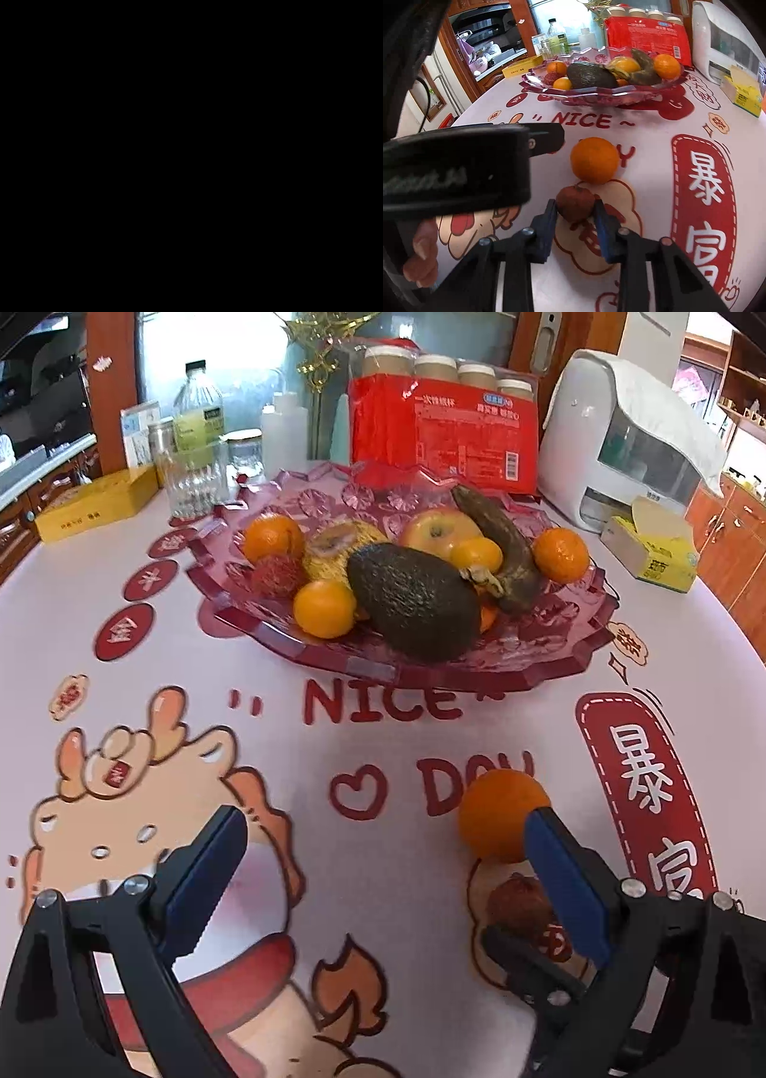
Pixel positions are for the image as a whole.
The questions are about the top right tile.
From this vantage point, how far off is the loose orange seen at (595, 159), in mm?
Roughly 121 mm.
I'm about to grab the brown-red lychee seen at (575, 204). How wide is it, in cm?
Roughly 3.3 cm.
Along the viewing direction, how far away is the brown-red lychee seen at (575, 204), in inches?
I'd estimate 4.4 in.
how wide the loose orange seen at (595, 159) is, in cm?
roughly 4.4 cm
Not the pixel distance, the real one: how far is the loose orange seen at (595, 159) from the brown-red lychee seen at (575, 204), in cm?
Approximately 4.0 cm.
